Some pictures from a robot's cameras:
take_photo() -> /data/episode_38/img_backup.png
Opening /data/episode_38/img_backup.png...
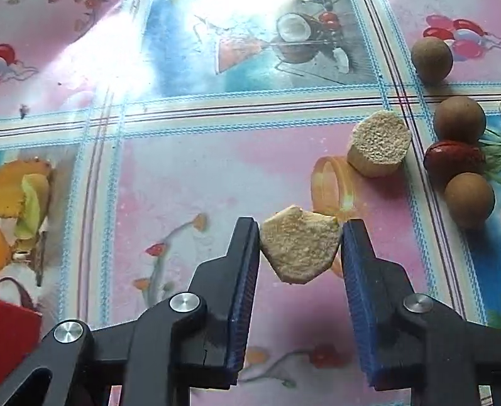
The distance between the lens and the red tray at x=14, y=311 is 0.116 m.
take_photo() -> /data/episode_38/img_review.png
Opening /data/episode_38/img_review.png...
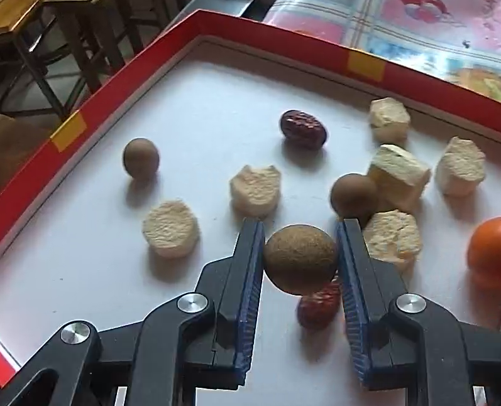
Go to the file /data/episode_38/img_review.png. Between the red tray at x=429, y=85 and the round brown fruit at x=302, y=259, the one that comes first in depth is the round brown fruit.
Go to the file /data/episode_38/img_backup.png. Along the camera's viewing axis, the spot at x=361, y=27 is 0.198 m out.
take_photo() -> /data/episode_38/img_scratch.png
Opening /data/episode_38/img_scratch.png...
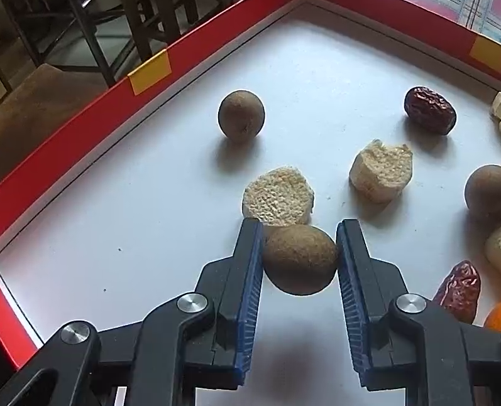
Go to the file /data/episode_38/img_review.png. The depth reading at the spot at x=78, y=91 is 1.406 m.
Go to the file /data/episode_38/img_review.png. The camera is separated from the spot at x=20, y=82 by 1.504 m.
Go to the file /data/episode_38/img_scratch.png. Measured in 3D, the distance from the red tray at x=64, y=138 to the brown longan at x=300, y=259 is 0.120 m.
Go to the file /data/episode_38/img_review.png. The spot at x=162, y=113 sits 0.242 m from the camera.
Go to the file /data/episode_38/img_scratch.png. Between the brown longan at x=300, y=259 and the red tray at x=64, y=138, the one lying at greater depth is the red tray.
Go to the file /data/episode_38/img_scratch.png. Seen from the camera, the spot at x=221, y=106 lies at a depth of 0.166 m.
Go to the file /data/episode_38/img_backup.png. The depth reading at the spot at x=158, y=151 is 0.173 m.
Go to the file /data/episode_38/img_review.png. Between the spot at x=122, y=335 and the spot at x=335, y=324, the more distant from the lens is the spot at x=335, y=324.
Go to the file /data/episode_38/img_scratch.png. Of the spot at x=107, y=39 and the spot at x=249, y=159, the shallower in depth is the spot at x=249, y=159.
